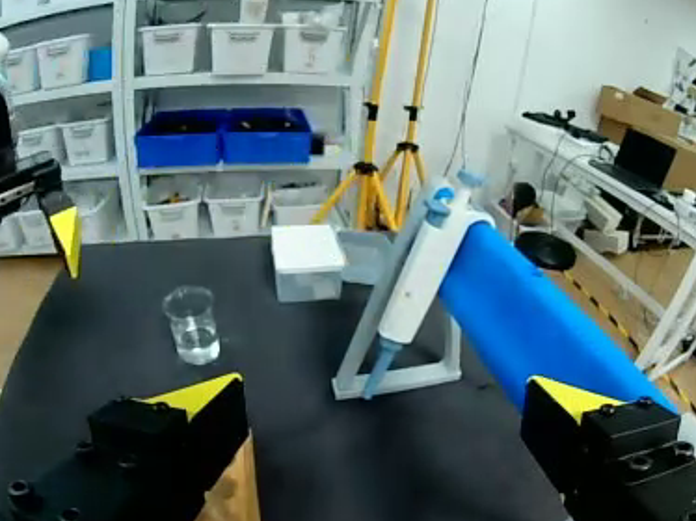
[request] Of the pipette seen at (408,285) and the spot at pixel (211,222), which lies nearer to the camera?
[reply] The pipette seen at (408,285)
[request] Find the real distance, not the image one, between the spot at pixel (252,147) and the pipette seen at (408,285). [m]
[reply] 1.6 m
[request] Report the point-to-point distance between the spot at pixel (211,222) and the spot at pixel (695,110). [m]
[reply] 4.8 m
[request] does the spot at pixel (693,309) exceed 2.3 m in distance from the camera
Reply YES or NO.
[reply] NO
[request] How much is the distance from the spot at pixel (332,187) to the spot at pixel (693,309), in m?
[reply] 2.1 m
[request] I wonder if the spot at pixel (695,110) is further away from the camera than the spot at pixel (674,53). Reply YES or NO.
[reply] YES
